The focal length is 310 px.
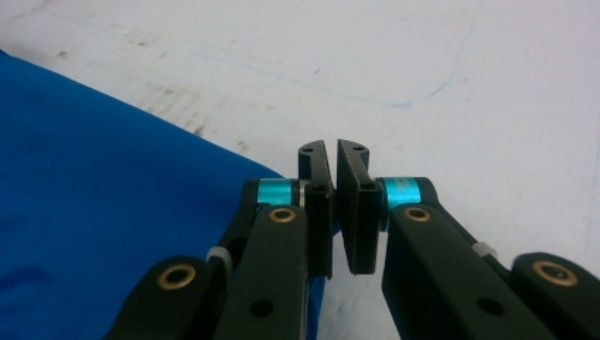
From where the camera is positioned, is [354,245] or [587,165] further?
[587,165]

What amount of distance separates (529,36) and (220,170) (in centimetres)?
20.1

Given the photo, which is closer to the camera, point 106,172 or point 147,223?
point 147,223

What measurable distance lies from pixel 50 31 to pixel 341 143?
32.6cm

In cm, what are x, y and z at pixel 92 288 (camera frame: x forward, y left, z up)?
(13.5, 9.1, -5.2)

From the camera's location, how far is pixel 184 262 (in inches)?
2.42

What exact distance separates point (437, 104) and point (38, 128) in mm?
249

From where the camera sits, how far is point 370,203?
85mm

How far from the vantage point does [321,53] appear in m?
0.205

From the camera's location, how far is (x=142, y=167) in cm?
18.2

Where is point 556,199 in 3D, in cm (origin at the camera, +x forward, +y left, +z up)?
(13.0, -11.0, -1.2)

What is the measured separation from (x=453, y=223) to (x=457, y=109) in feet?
0.345

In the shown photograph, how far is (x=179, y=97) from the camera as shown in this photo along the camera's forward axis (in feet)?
0.668

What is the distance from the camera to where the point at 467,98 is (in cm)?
16.6

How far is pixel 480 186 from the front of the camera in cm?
13.8

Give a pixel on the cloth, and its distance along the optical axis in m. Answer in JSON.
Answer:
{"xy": [106, 176], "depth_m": 0.184}

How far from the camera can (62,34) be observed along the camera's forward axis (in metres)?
0.279

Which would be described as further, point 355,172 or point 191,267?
point 355,172
